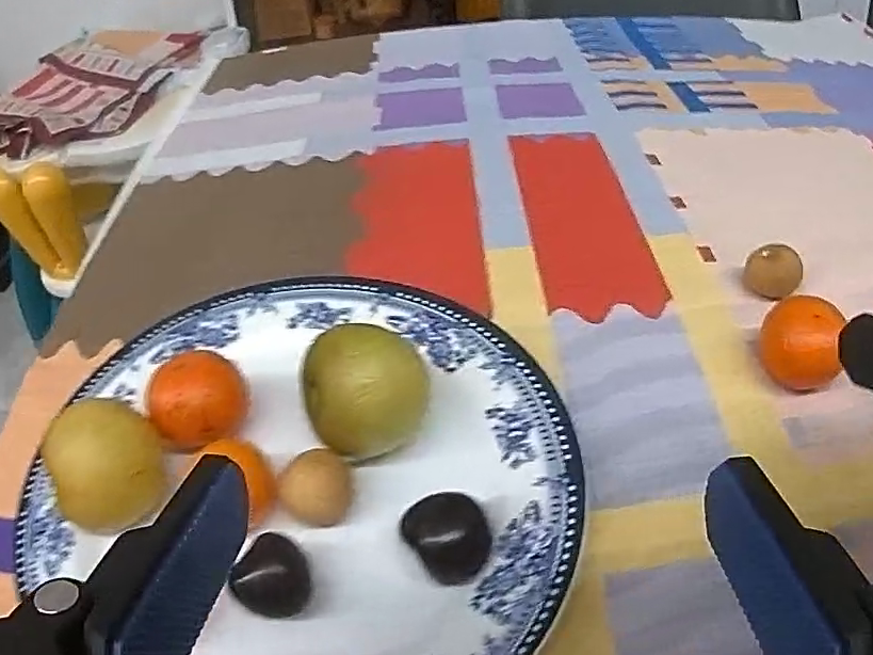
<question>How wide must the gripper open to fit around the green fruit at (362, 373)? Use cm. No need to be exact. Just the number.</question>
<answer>4</answer>
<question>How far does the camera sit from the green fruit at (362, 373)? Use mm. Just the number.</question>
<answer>211</answer>
